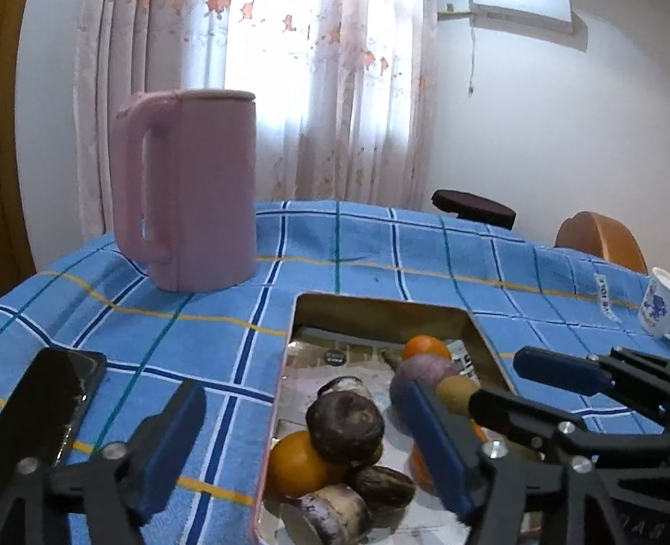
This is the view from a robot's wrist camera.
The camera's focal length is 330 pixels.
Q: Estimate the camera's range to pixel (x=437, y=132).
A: 94.2 inches
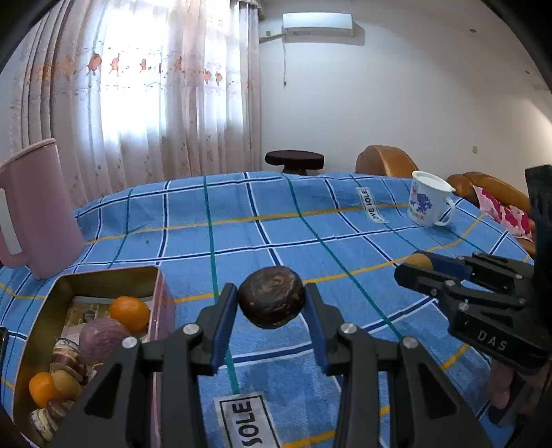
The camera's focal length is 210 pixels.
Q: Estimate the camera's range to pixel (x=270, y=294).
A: 4.3 inches
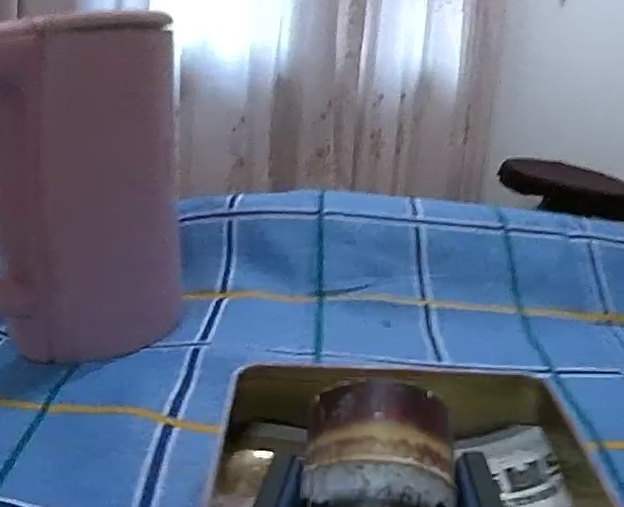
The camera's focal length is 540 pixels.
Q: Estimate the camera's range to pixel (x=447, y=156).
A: 86.0 inches
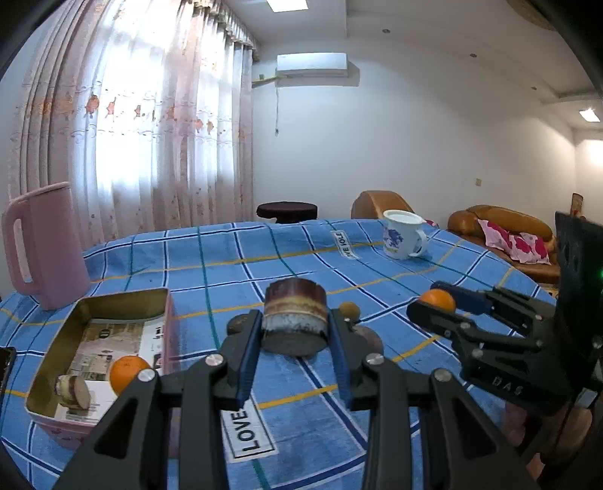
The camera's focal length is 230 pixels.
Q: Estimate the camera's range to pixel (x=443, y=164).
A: 86.0 inches
